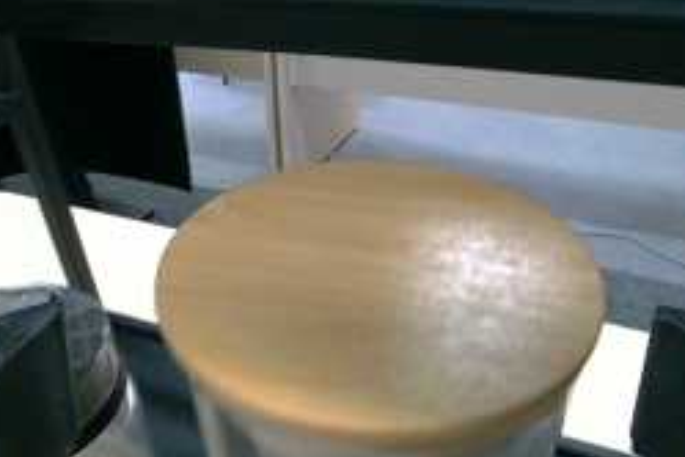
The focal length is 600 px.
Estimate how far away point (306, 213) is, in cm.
10.5
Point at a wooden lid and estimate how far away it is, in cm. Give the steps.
Location: (381, 293)
Edge pixels: (158, 304), (601, 304)
Size in pixels = 601 − 158 = 443 px
True size ≈ 6.3 cm
Depth = focal length × true size ÷ size in pixels = 600 × 6.3 ÷ 443 = 8.5 cm
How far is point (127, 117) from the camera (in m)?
1.371
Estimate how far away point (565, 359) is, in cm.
7.6
